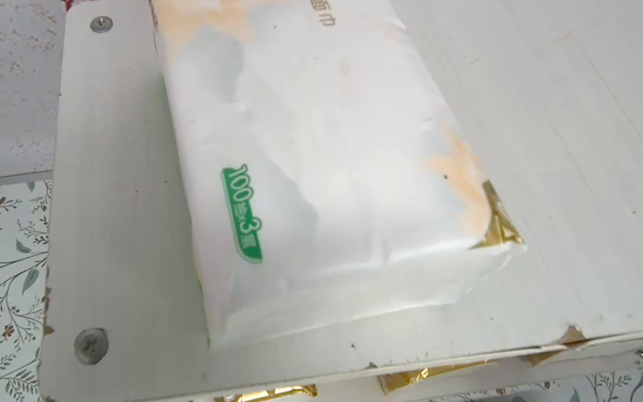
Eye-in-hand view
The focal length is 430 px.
1. How much greater is the camera distance to the spot at (577, 126) than to the spot at (284, 70) in centimetres? Format: JSON
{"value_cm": 7.8}
2. Need to know if the spot at (304, 314) is further from the camera than the spot at (628, 336). Format: JSON
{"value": false}
3. So how far away from us is the spot at (478, 287) in this picture in centimetres? Format: JSON
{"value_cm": 17.2}
4. Is the spot at (209, 168) or the spot at (23, 174) the nearer one? Format: JSON
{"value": "spot at (209, 168)"}
5. The spot at (284, 70) from the spot at (628, 336), distance in centimetres? Format: JSON
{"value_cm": 14.8}
6. How far apart, point to point, are the spot at (23, 174) and the spot at (577, 126) in centimetres? Format: JSON
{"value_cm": 59.9}
